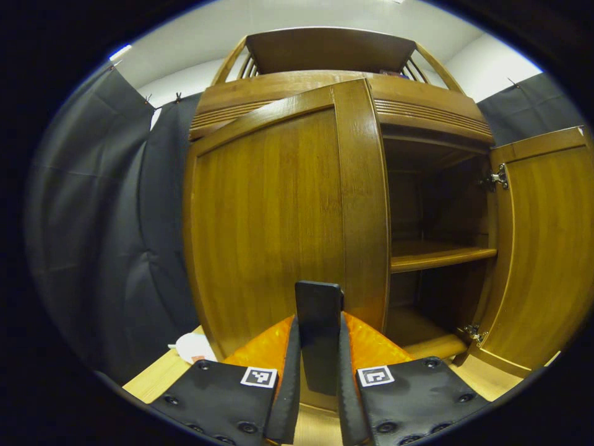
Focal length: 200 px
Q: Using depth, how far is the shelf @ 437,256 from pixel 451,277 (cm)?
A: 21.8 centimeters
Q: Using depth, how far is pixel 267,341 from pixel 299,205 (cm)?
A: 12.6 centimeters
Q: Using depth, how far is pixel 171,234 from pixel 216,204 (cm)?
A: 85.5 centimeters
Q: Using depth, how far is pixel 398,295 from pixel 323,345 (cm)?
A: 61.6 centimeters
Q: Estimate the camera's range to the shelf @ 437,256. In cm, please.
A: 27.0 centimeters
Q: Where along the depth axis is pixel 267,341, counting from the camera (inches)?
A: 3.9 inches
